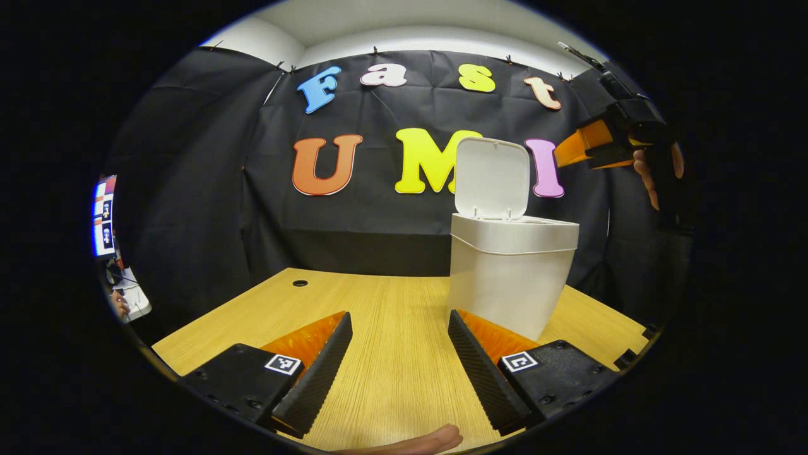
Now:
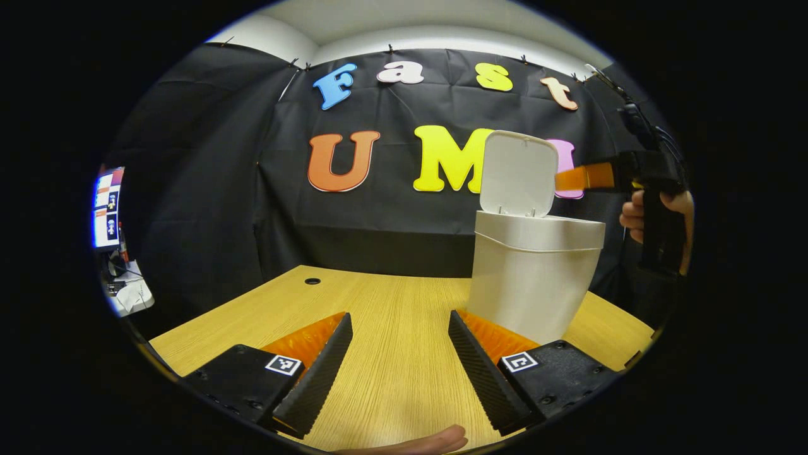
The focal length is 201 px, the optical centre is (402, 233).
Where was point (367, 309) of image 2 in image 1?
[354, 309]
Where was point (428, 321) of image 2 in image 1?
[411, 319]
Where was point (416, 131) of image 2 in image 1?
[398, 134]
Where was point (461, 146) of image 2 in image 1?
[441, 149]
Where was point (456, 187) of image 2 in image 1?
[436, 188]
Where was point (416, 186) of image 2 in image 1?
[398, 188]
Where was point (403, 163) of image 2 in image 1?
[384, 166]
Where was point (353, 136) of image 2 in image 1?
[336, 140]
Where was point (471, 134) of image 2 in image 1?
[452, 136]
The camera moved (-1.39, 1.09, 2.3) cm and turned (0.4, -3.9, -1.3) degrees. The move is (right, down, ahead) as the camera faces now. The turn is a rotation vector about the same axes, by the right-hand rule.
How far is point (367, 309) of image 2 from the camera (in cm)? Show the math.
Match in image 1: (354, 309)
Lens distortion: too large to triangulate
Estimated depth ≈ 44.0 cm
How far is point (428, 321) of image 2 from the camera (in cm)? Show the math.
Match in image 1: (411, 319)
Lens distortion: too large to triangulate
Estimated depth ≈ 40.4 cm
